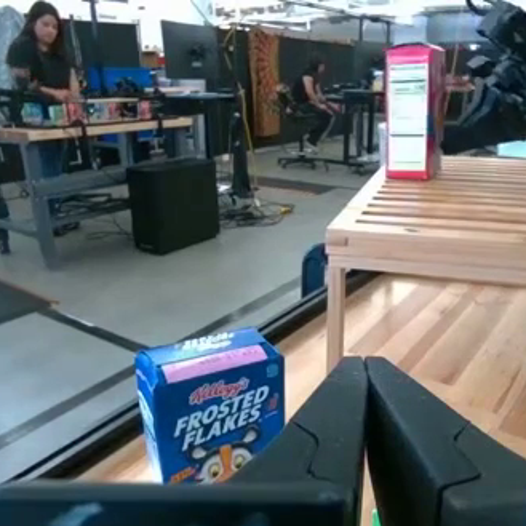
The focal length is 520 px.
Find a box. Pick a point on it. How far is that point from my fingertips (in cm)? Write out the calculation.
Where the fingertips would meet: pixel (369, 383), depth: about 11.0 cm
Box: pixel (210, 378), depth: about 26.3 cm
Ahead = object depth - fingertip depth = 26.3 - 11.0 = 15.3 cm
Right of the fingertips: about -6.7 cm
Down from the fingertips: about 2.4 cm
Straight-line distance = sqrt(ahead^2 + right^2 + down^2) = sqrt(15.3^2 + (-6.7)^2 + 2.4^2) = 16.9 cm
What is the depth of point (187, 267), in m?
3.32
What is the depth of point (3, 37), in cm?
345.2
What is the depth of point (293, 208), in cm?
472.2
